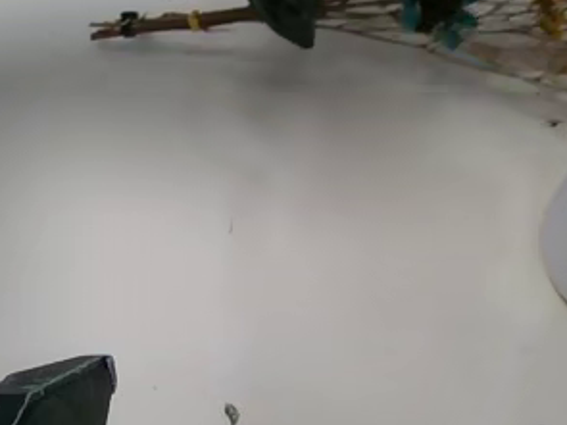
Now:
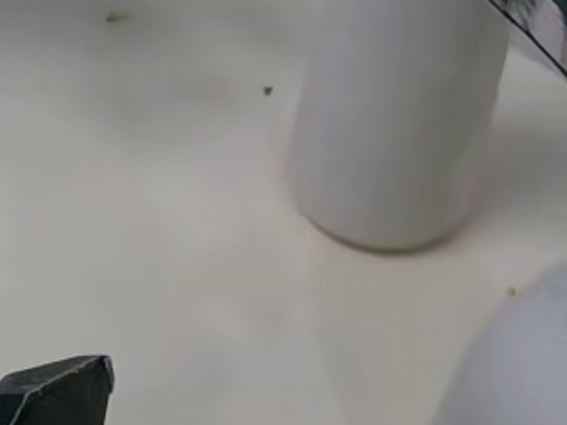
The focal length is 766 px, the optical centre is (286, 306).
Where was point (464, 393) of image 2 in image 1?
out of view
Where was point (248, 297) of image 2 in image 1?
[462, 344]
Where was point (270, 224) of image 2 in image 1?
[509, 273]
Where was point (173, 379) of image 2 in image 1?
[361, 405]
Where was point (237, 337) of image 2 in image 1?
[436, 383]
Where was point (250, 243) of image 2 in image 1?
[482, 288]
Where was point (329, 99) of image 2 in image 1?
out of view
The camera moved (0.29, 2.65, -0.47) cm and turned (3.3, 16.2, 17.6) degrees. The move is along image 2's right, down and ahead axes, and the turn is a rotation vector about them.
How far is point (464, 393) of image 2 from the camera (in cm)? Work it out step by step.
In image 1: out of view, so can't triangulate
Depth ~ 18.1 cm
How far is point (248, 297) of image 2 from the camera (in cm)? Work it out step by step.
In image 1: (462, 344)
Lens distortion: small
Corrected for the turn = (462, 344) rotated by (-3.3, -16.2, -17.6) degrees = (256, 365)
Parallax in y = 365 - 297 = 68 px
Pixels from centre = 365 - 306 = 59 px
Depth = (focal length * move down - pixels from centre * move ahead) / parallax = (766 * 2.65 - 59 * (-0.47)) / 68 = (2029.9 - (-27.73)) / 68 = 2057.63 / 68 = 30.3 cm
